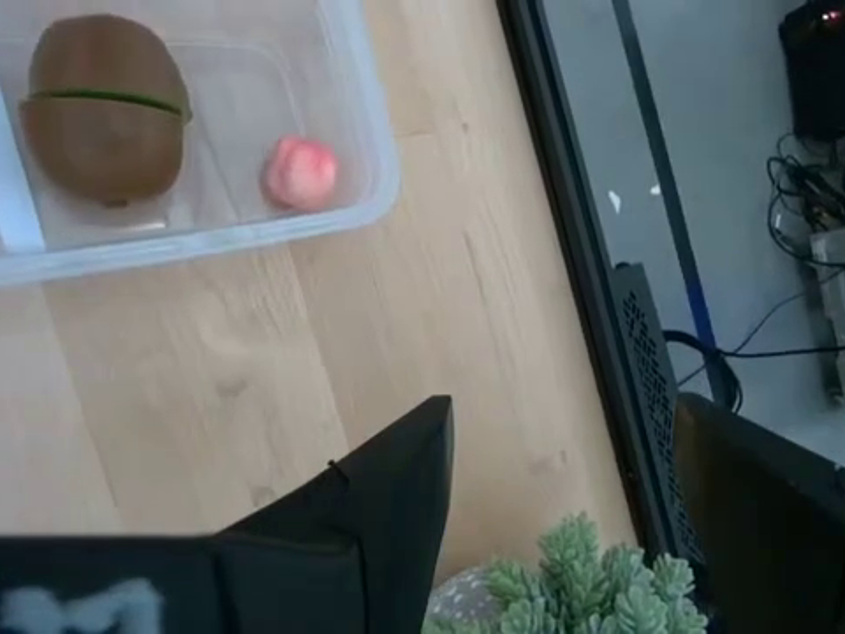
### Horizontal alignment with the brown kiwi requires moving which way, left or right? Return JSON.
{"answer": "left"}

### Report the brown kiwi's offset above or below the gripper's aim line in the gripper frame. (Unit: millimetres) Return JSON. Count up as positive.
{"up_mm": 50}

